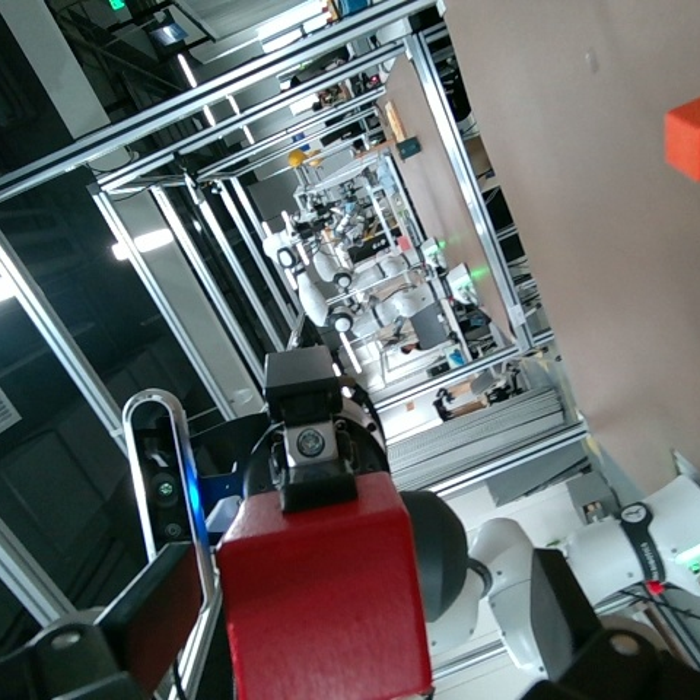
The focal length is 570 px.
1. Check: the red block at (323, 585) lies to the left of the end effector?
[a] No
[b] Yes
[b] Yes
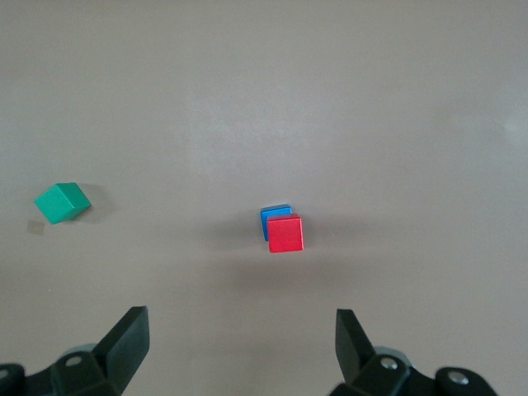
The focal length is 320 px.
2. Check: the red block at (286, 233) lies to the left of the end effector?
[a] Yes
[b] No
[b] No
